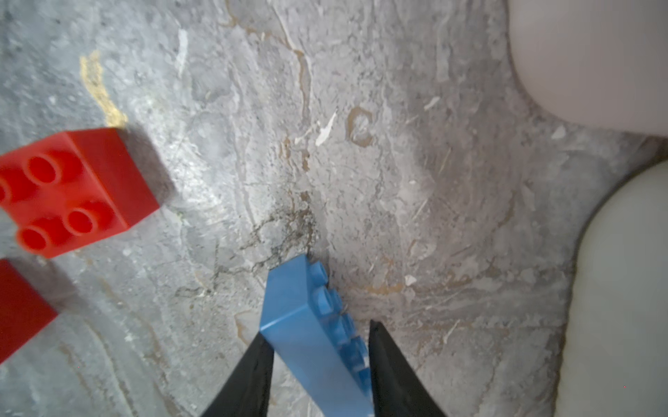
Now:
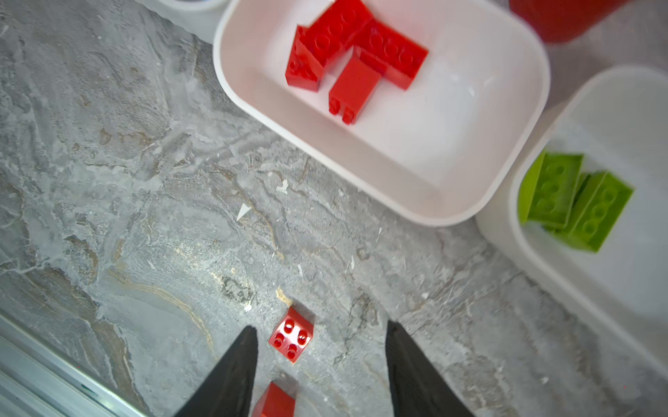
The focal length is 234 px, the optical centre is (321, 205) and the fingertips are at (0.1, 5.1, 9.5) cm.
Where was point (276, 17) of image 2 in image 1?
out of view
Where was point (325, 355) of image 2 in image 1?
[160, 273]
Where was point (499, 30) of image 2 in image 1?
out of view
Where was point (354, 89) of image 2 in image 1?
out of view
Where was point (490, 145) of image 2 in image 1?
out of view
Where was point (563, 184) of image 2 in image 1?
out of view
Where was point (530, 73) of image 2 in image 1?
out of view
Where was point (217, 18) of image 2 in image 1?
out of view
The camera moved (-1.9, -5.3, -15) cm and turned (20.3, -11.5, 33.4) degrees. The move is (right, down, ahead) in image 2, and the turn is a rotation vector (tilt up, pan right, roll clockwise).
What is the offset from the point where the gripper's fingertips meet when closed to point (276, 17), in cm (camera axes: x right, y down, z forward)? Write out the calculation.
In image 1: out of view, so can't triangulate
Estimated depth ≈ 22.4 cm
Right of the camera ≈ -4.4 cm
Down from the camera ≈ -16.9 cm
From the fingertips = (right, down, depth) - fingertips = (-4.4, -16.9, 22.4) - (0.1, 5.1, 9.5) = (-4.5, -22.0, 12.9) cm
If I closed now, would that point be between the fingertips? no
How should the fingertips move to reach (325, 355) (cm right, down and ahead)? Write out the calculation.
In image 1: (160, 273)
Lens distortion: small, but non-square pixels can throw off triangulation
Estimated depth ≈ 24.3 cm
Right of the camera ≈ 0.4 cm
Down from the camera ≈ 14.6 cm
From the fingertips = (right, down, depth) - fingertips = (0.4, 14.6, 24.3) - (0.1, 5.1, 9.5) = (0.3, 9.5, 14.8) cm
If I closed now, would that point be between the fingertips? no
